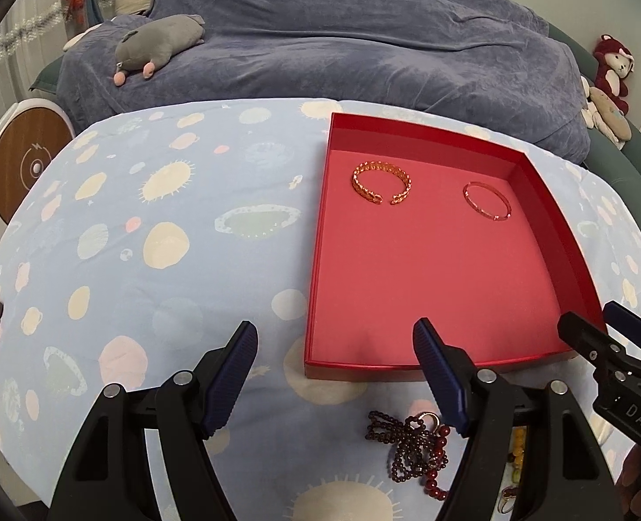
depth to the spot at pixel (500, 349): 0.166 m.
depth gap the blue-grey throw at (355, 40) vs the table at (113, 251): 0.569 m.
the spot at pixel (319, 152) range from camera: 0.282 m.
the spot at pixel (239, 130) distance from lens: 0.305 m.
excess range of the spot at pixel (203, 119) relative to the spot at pixel (442, 469): 0.203 m.
the shallow red tray at (548, 211) observed depth: 0.205 m.
